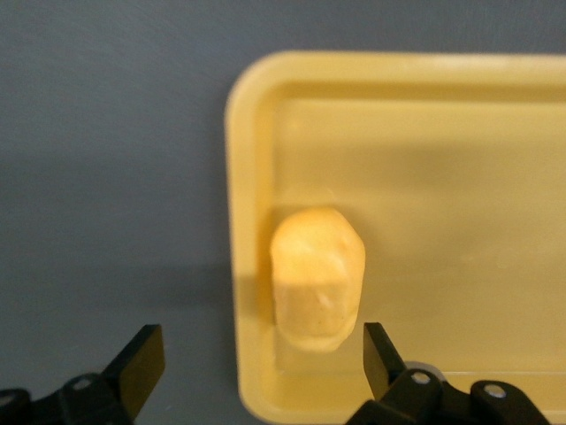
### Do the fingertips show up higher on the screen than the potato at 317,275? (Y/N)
N

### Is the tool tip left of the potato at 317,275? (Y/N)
Y

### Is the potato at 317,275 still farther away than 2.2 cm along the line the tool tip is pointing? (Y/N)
Y

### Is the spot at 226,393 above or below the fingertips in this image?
below

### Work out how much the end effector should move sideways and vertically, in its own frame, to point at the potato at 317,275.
2.9 cm right; 2.2 cm up

